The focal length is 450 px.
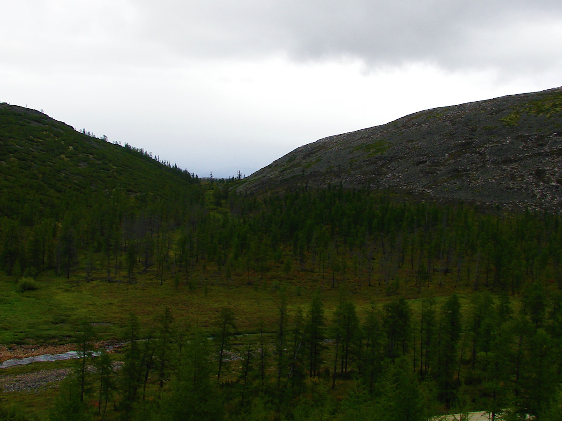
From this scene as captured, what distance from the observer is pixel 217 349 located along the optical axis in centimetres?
6079

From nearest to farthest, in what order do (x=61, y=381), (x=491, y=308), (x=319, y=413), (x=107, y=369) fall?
(x=319, y=413), (x=107, y=369), (x=61, y=381), (x=491, y=308)

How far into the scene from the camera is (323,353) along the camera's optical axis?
242 feet

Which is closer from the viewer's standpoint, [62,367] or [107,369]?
[107,369]

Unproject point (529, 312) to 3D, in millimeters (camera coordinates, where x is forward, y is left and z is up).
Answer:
(66634, -35348, -14442)

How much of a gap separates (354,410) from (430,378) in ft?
96.4

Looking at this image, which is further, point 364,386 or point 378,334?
point 378,334

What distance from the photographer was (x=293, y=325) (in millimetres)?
77548

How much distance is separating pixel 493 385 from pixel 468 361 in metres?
19.8

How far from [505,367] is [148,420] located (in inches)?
1415

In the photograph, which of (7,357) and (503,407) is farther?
(7,357)

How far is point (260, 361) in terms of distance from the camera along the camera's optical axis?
5651 cm

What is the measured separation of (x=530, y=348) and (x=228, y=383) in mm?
33181

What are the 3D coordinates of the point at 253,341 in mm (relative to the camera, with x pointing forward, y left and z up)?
(73246, 4569, -20783)

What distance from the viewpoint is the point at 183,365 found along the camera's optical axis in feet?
124

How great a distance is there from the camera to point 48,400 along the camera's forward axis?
51.5 m

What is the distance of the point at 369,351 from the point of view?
58365 millimetres

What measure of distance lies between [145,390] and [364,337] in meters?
28.1

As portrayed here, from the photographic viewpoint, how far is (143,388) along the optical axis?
52101 millimetres

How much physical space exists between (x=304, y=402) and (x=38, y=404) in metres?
29.3

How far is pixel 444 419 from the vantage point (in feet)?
124

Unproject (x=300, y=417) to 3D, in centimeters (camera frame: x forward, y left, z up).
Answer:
(3194, -124, -1405)

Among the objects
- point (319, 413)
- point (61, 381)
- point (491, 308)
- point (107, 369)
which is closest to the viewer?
point (319, 413)
